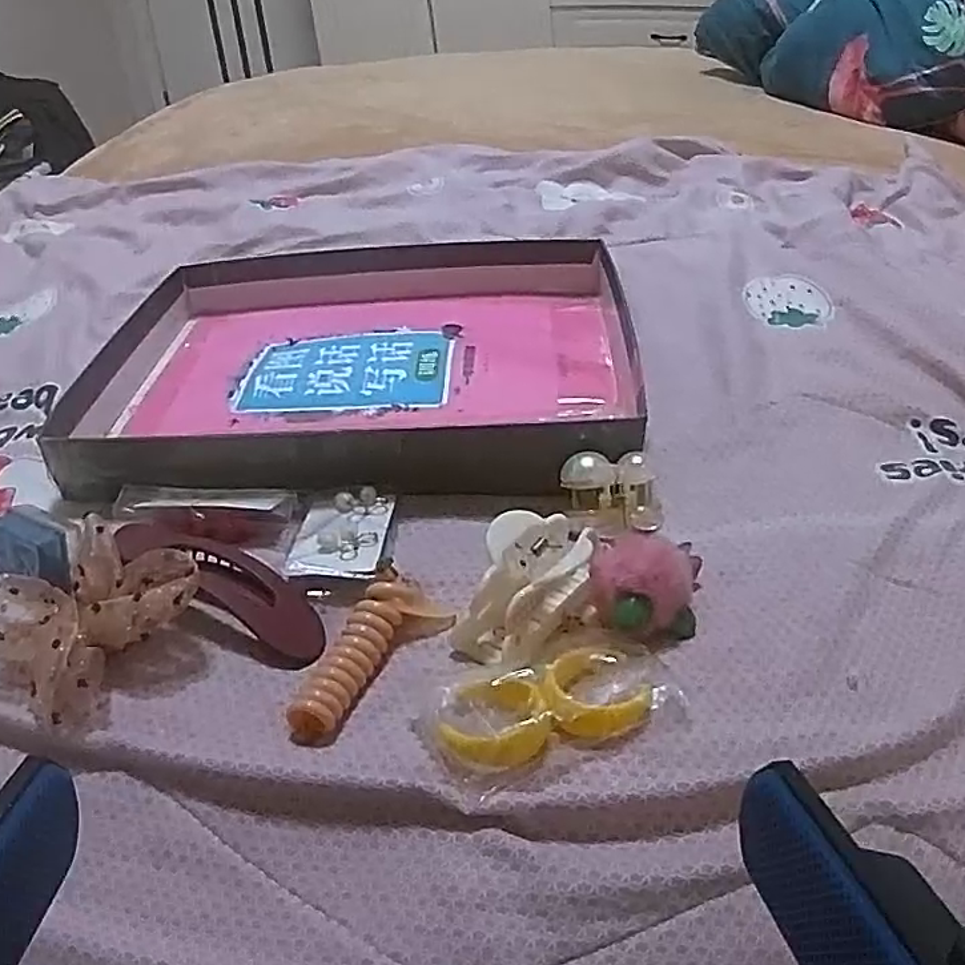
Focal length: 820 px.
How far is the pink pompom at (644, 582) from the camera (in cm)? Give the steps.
Actual span ≈ 3.6 cm
Opposite edges: (639, 632), (649, 534)
Apparent span = √((649 - 639)² + (632 - 534)²) = 99 px
Distance from the camera = focal length × actual span / apparent span = 820 × 3.6 / 99 = 29.8 cm
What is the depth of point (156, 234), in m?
0.701
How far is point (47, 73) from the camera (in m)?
2.448
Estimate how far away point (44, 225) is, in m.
0.792
